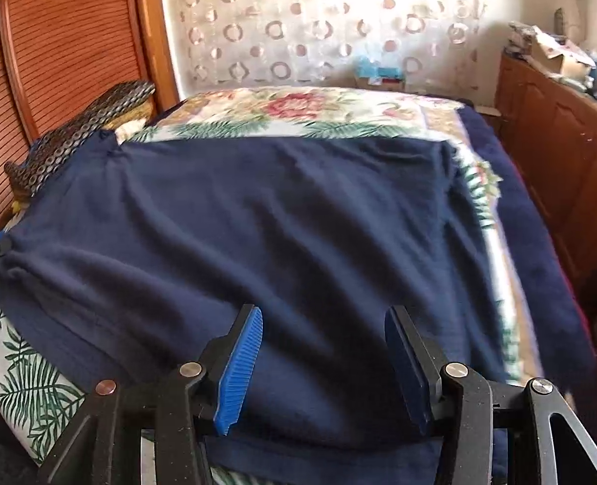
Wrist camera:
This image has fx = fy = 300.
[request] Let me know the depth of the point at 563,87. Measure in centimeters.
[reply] 84.8cm, roughly.
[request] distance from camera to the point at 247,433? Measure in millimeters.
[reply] Around 144mm.
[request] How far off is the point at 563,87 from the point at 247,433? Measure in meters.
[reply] Estimated: 1.609m.
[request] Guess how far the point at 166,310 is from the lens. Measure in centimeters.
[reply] Roughly 19.4cm from the viewpoint.
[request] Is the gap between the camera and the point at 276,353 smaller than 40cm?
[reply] Yes.
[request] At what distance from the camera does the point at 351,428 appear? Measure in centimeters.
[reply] That's 13.6cm.
